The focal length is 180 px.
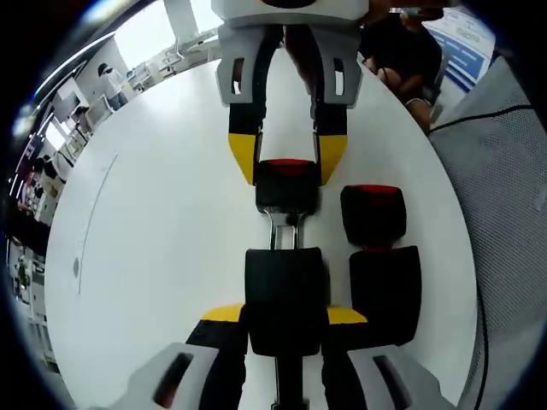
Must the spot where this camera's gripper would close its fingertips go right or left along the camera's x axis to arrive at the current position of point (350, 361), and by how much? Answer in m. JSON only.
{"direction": "right", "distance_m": 0.022}

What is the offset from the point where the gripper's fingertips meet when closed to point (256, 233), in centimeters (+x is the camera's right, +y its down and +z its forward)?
(-2.5, -4.6, 3.5)

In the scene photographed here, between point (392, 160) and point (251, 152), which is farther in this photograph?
point (392, 160)

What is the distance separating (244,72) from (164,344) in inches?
9.30

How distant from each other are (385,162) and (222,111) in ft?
0.77

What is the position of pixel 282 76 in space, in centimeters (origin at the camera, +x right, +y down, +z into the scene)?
(0.0, -27.3, 27.1)

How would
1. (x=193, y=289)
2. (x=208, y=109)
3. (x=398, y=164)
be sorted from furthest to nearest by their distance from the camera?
1. (x=208, y=109)
2. (x=398, y=164)
3. (x=193, y=289)

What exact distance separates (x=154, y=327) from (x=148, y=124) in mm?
366

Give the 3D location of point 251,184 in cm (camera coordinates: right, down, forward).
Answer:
(-2.7, -3.0, 15.4)

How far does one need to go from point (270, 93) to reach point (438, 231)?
298 millimetres

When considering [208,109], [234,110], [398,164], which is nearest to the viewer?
[234,110]

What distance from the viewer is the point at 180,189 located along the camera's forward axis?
177mm

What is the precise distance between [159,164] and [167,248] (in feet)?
0.42

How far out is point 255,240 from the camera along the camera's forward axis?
5.83 inches

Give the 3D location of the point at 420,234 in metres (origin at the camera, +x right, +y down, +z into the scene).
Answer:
(0.132, 0.015, 0.137)

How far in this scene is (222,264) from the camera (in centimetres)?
14.2

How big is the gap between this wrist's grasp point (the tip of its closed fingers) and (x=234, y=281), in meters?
0.05

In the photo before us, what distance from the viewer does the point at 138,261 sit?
147 millimetres

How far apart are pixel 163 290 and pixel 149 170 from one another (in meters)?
0.17

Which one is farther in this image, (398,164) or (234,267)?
(398,164)

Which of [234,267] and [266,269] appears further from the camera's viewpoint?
[234,267]

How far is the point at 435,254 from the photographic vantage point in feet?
0.42

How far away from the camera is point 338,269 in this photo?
0.13m

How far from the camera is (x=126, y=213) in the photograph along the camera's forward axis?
6.85 inches

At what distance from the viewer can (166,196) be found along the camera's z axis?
17.5cm

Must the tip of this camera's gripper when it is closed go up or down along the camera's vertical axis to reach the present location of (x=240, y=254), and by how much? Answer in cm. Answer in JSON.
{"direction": "up", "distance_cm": 2.8}

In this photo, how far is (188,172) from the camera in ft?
0.61
